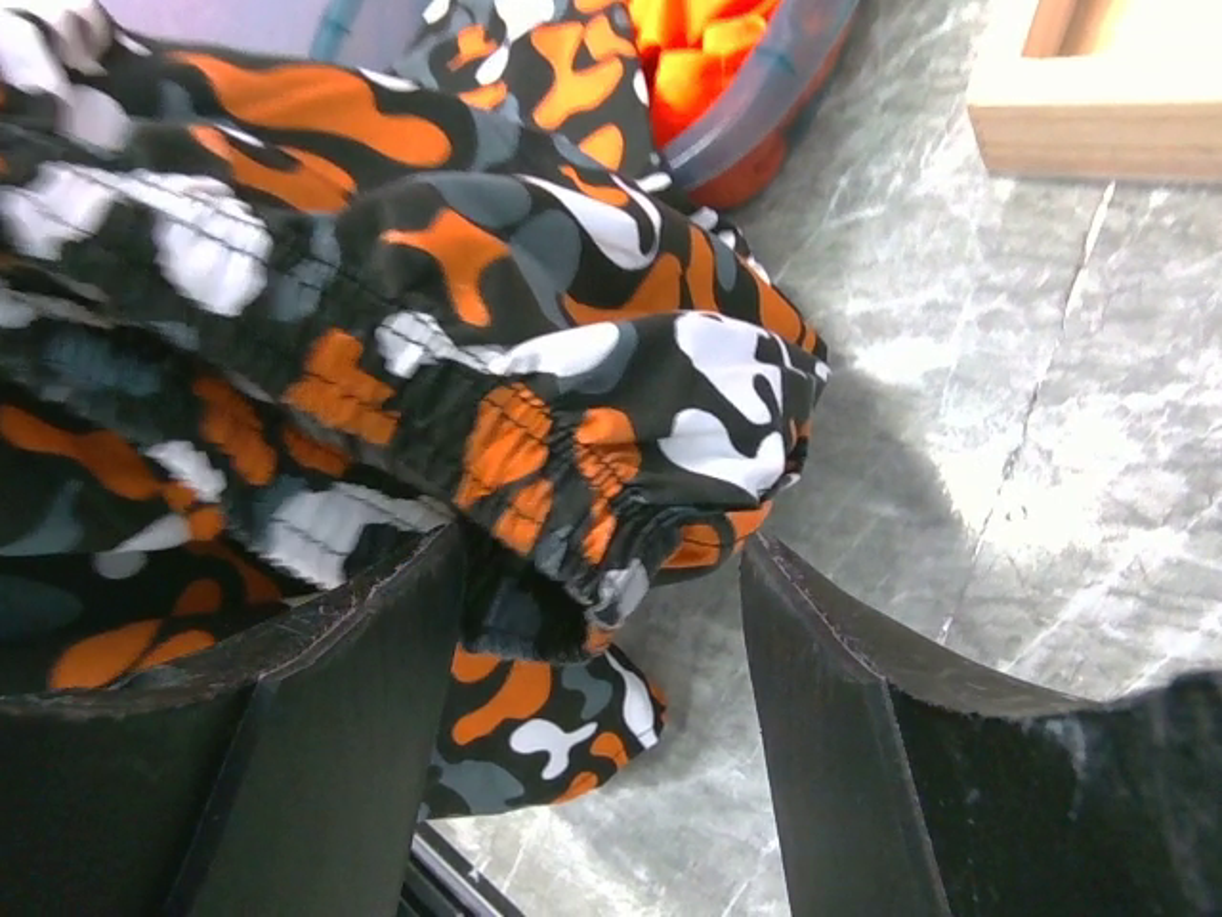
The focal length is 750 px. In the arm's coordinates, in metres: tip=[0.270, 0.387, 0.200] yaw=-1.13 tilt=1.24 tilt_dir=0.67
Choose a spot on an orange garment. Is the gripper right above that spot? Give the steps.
Orange garment: pixel (694, 42)
Spot straight below the gripper: (599, 547)
Offset right in the picture ≈ -0.034 m (as if seen from straight overhead; perspective puts the point's pixel right of the landing spot)
Offset up in the picture ≈ 0.235 m
Picture right, in the arm's axes = (cos(yaw), sin(yaw)) = (cos(-1.13), sin(-1.13)) = (0.427, -0.904)
Picture up, in the arm's axes = (-sin(yaw), cos(yaw)) = (0.904, 0.427)
Move = offset right × picture right + offset up × picture up = -0.034 × (0.427, -0.904) + 0.235 × (0.904, 0.427) = (0.198, 0.131) m
Goal = tip + move = (0.270, 0.387) + (0.198, 0.131) = (0.468, 0.518) m
Length of the move = √(0.198² + 0.131²) = 0.237 m
Lined up (within 0.02 m)? 0.237 ≥ 0.02, so no
